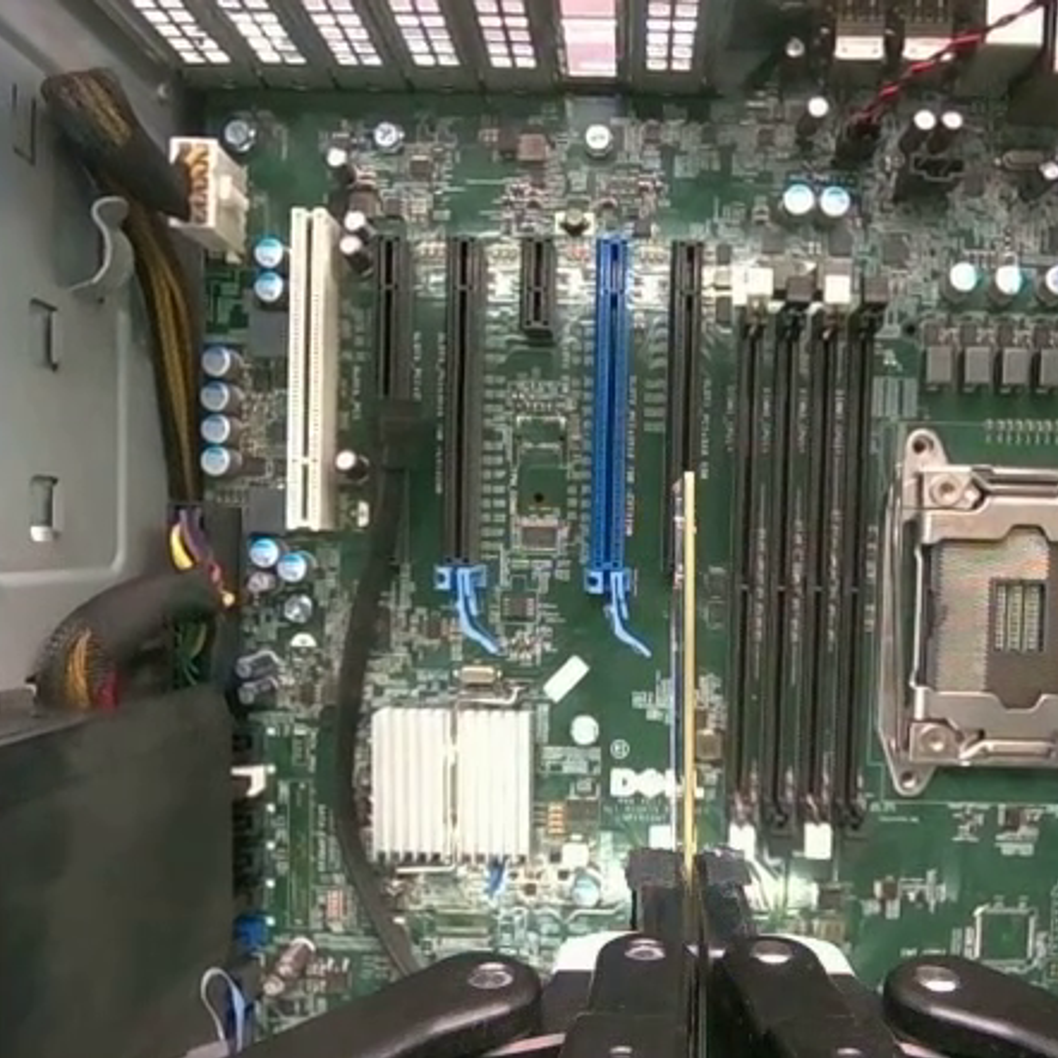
Q1. Am I right that the heatsink at (451, 771) is wider than 6.9 centimetres? (Y/N)
A1. N.

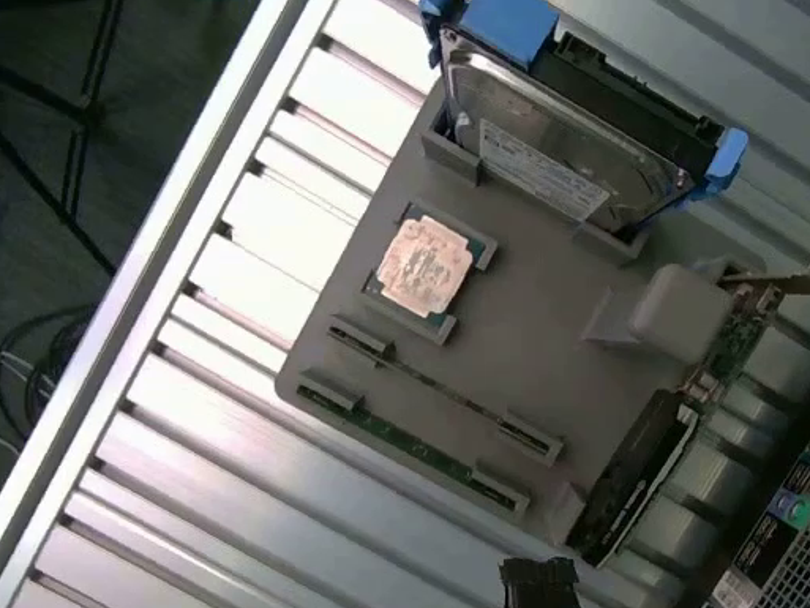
Q2. Am I right that the processor chip at (425, 266) is wider than 6.6 centimetres? (Y/N)
A2. N.

